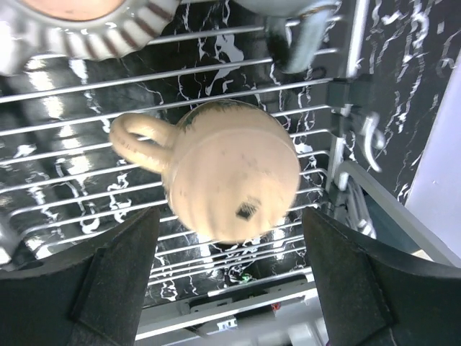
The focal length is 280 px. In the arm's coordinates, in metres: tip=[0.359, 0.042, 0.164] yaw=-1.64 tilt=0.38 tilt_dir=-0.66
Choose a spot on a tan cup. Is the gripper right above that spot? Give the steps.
Tan cup: pixel (230, 173)
Going straight down, the gripper lands at: (222, 189)
Gap right in the picture ~ 0.005 m
Gap up in the picture ~ 0.009 m
Picture right, in the arm's axes = (cos(yaw), sin(yaw)) = (cos(-1.64), sin(-1.64)) = (-0.069, -0.998)
Picture up, in the arm's axes = (-sin(yaw), cos(yaw)) = (0.998, -0.069)
Move = gap right * picture right + gap up * picture up = 0.005 * (-0.069, -0.998) + 0.009 * (0.998, -0.069) = (0.009, -0.006) m
Goal = tip + move = (0.359, 0.042) + (0.009, -0.006) = (0.368, 0.036) m
Distance to move = sqrt(0.009**2 + (-0.006)**2) = 0.011 m
Lined up (within 0.02 m)? 0.011 < 0.02, so yes
